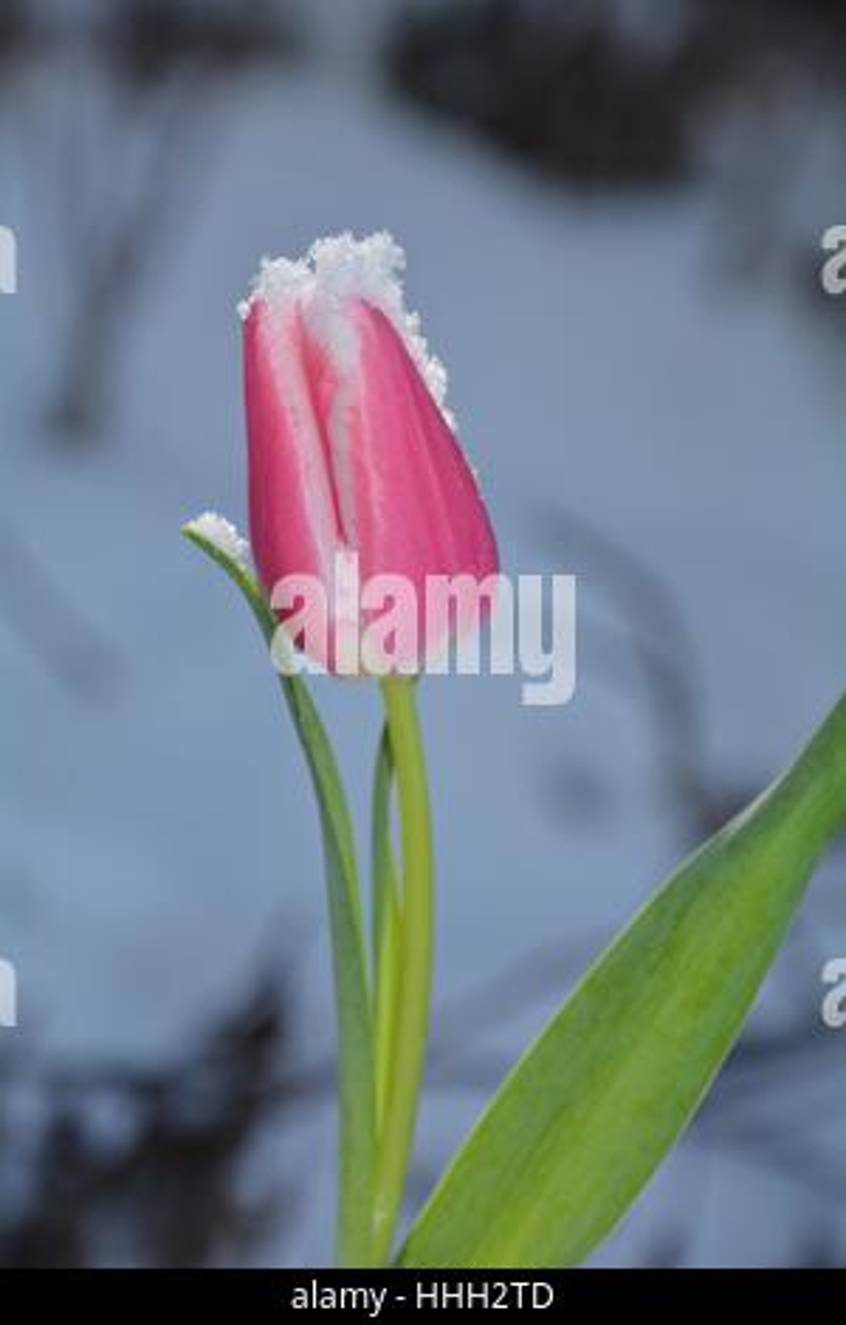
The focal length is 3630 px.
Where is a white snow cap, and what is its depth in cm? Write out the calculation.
Pixel: (342, 283)
Edge pixels: (266, 257), (444, 367)
Size in pixels = sqrt((444 - 266)^2 + (367 - 257)^2) = 209 px
True size ≈ 2.9 cm
Depth = focal length * true size / size in pixels = 3630 * 2.9 / 209 = 50.4 cm
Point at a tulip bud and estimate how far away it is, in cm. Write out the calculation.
Pixel: (353, 460)
Edge pixels: (320, 241), (399, 669)
Size in pixels = sqrt((399 - 320)^2 + (669 - 241)^2) = 435 px
True size ≈ 5.9 cm
Depth = focal length * true size / size in pixels = 3630 * 5.9 / 435 = 49.2 cm
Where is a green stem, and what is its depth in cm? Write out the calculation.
Pixel: (410, 965)
Edge pixels: (387, 1258), (410, 683)
Size in pixels = sqrt((410 - 387)^2 + (1258 - 683)^2) = 575 px
True size ≈ 8.2 cm
Depth = focal length * true size / size in pixels = 3630 * 8.2 / 575 = 51.8 cm
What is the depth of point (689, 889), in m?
0.528
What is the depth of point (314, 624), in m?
0.496
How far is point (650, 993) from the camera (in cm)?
52.8
